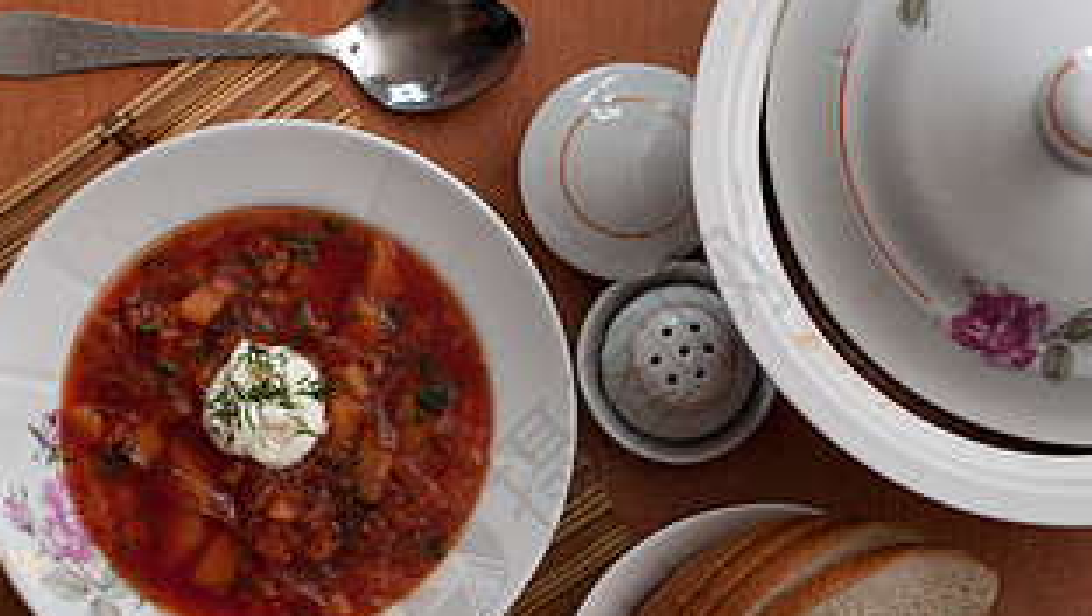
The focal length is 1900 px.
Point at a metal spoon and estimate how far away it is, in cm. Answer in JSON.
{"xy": [372, 47], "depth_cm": 68.4}
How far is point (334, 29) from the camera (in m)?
0.690
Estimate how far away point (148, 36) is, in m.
0.682
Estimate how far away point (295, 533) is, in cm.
66.5
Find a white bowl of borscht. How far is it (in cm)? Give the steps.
Location: (271, 425)
Edge pixels: (19, 586), (530, 264)
Apparent size = √((530 − 19)² + (586 − 264)²) = 604 px
Physical size ≈ 21.0 cm
Distance = focal length × physical size / apparent size = 1900 × 21.0 / 604 = 66.1 cm
